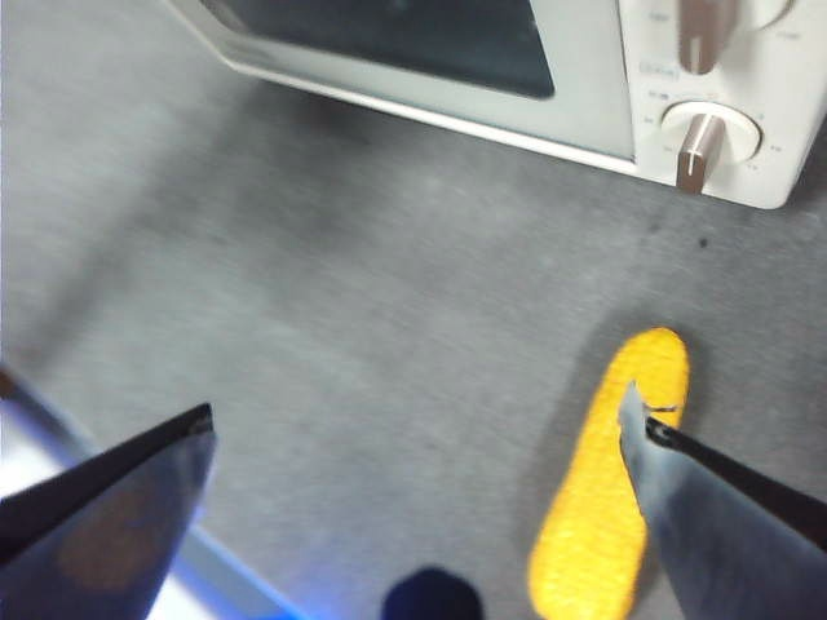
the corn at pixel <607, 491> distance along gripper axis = 3.4 in.
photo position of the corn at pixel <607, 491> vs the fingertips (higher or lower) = Lower.
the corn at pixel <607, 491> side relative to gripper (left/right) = Right.
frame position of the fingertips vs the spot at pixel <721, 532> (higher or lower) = Higher.
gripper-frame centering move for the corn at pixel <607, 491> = Right by 3.1 in / down by 3.5 in.
